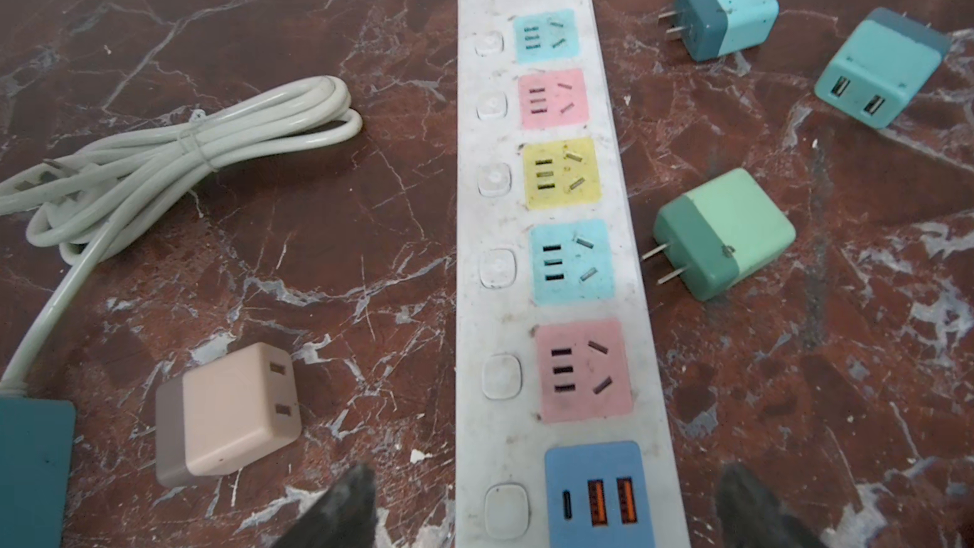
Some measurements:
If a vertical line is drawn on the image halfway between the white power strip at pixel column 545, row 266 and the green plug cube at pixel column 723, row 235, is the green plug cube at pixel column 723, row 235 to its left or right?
right

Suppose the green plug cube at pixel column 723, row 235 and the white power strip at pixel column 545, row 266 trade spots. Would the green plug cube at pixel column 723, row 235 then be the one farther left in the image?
yes

